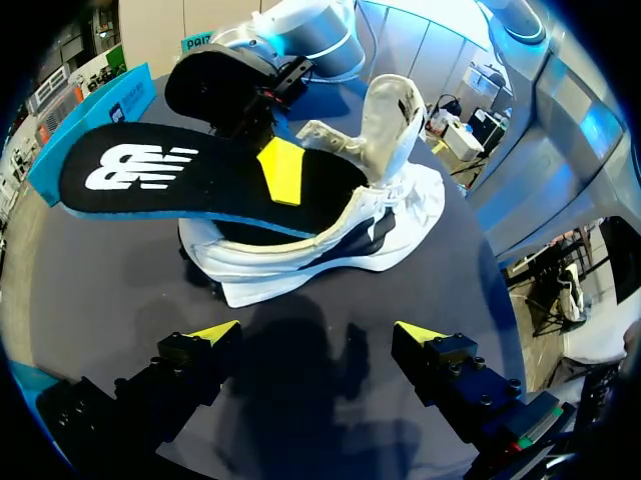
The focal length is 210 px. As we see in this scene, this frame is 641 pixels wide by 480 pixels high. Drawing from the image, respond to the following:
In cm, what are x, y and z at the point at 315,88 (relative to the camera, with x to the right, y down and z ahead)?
(-0.7, -38.3, 41.5)

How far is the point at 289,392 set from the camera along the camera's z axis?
0.159 meters

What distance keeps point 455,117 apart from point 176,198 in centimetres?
263.4

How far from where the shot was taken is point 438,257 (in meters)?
0.243

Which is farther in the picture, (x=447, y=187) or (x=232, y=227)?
(x=447, y=187)

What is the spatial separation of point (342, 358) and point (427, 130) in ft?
8.032

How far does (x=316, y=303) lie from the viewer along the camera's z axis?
0.661ft

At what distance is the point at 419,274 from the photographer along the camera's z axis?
0.229m

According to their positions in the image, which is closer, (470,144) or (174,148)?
(174,148)

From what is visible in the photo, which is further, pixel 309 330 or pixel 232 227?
pixel 309 330

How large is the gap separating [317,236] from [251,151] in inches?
2.66

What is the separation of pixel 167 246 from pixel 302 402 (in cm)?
22.3

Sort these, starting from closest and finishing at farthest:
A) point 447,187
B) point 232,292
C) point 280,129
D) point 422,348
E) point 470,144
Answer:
point 422,348
point 280,129
point 232,292
point 447,187
point 470,144

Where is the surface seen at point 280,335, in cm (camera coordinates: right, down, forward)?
(-3.5, 8.5, 18.3)

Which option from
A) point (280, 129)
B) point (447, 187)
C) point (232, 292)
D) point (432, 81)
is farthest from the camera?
point (432, 81)

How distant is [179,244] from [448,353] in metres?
0.259

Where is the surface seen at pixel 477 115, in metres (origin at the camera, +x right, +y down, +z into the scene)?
(1.704, -1.395, 1.468)

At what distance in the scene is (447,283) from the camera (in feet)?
0.746

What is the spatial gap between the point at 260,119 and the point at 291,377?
0.217 metres

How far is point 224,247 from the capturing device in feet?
0.399

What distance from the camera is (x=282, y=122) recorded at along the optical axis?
130mm

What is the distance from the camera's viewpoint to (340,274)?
0.711ft

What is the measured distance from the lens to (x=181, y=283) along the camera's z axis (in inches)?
7.45
